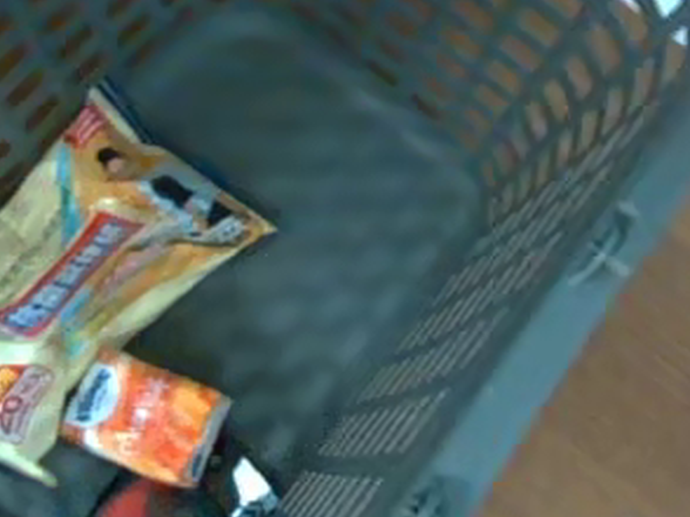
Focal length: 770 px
1. between the basket and the small orange pack which is further from camera
The small orange pack.
2. width check, the small orange pack vs 0.8 inches: is it wider
Write 1 for yes and 0 for no.
1
3. From the image, estimate how long the small orange pack really is. Roughly is fine. Spell it out.
Three inches.
4. distance camera the yellow bag
Roughly is fine. Spell it out.
Fifteen inches.
